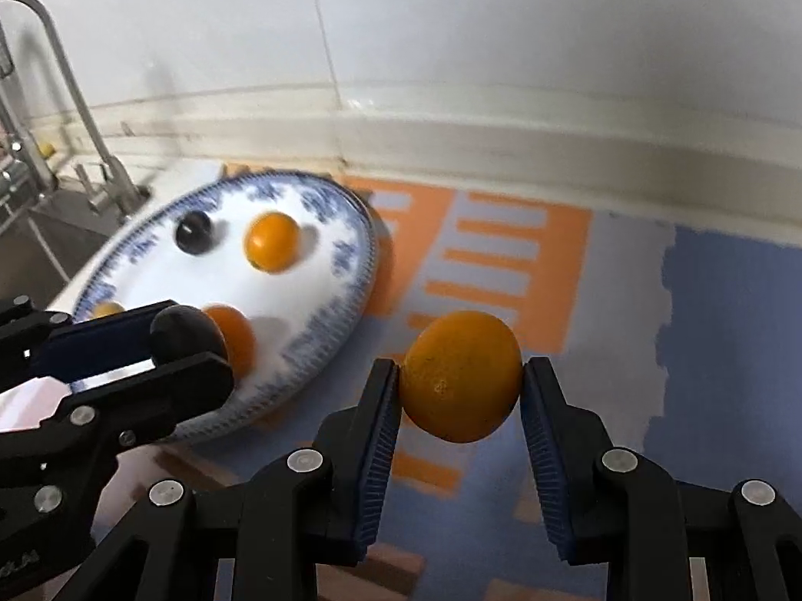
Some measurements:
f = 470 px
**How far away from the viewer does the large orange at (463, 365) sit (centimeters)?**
Around 10.6 centimeters.

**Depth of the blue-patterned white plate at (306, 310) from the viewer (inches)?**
Roughly 9.2 inches from the viewpoint.

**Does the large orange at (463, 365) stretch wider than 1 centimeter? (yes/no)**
Yes

